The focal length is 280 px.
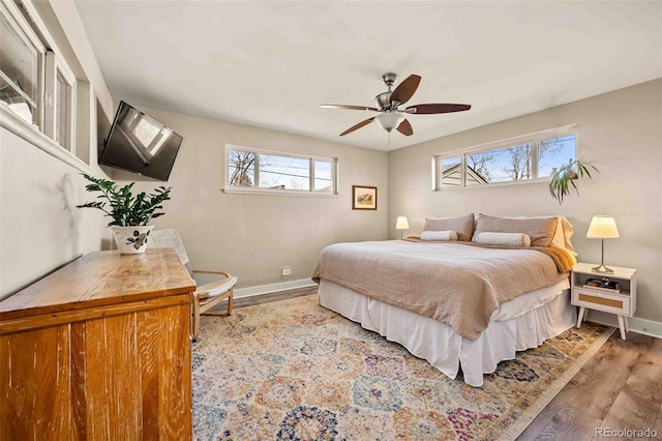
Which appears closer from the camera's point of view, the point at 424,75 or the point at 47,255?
the point at 47,255

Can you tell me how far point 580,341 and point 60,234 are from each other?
12.8 feet

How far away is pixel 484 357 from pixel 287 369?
1447 millimetres

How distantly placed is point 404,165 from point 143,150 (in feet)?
13.4

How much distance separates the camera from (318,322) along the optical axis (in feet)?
9.70

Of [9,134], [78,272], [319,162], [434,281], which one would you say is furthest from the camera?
[319,162]

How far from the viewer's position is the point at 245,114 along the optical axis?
3.52m

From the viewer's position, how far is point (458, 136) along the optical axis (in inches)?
170

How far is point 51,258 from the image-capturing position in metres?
1.13

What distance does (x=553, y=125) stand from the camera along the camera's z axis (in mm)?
3318

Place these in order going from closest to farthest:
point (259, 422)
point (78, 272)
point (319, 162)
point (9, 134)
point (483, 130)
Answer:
point (9, 134) < point (78, 272) < point (259, 422) < point (483, 130) < point (319, 162)

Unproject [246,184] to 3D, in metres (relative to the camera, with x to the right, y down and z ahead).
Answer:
(-1.24, -0.53, 4.07)

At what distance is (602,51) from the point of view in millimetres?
2205

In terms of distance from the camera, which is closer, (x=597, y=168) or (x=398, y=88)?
(x=398, y=88)

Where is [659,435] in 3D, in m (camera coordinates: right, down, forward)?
(1.73, 1.13, 1.45)

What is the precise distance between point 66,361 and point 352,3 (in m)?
2.10

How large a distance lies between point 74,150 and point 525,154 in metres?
4.73

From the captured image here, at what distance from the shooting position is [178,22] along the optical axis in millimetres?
1868

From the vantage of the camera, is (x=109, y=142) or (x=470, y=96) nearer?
(x=109, y=142)

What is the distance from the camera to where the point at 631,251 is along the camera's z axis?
280 cm

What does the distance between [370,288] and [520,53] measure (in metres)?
2.35

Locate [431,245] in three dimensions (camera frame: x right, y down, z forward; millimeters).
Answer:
(1240, 312, 3395)

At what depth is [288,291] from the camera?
4137mm
